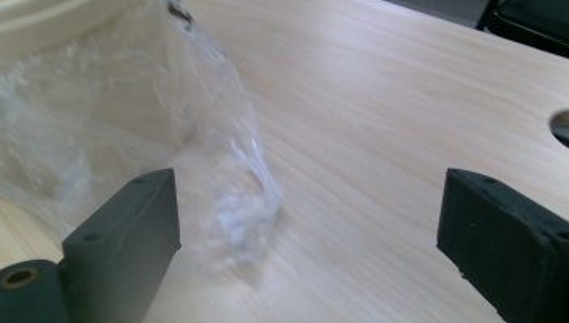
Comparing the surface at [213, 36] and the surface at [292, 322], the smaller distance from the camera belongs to the surface at [292, 322].
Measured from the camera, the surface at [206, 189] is 9.3 inches away.
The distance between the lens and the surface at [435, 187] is 9.7 inches.
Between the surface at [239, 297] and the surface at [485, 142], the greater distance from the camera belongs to the surface at [485, 142].
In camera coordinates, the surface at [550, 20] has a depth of 25.6 inches.
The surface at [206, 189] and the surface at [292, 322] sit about 3.9 inches from each other.
